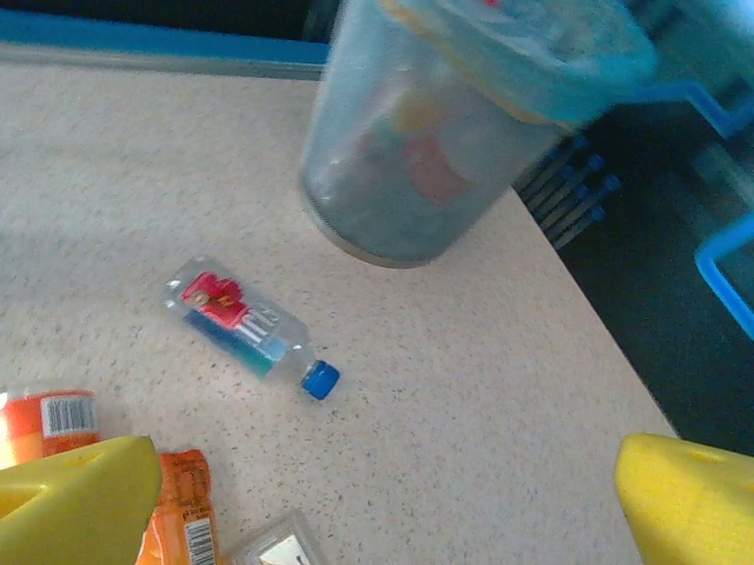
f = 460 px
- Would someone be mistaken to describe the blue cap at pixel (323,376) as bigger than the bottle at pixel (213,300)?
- Yes.
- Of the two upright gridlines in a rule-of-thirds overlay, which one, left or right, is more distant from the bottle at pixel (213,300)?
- Right.
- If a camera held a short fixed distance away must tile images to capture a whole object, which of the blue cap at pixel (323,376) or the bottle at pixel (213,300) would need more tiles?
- The bottle.
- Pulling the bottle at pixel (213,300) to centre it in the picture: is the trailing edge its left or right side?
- Left.
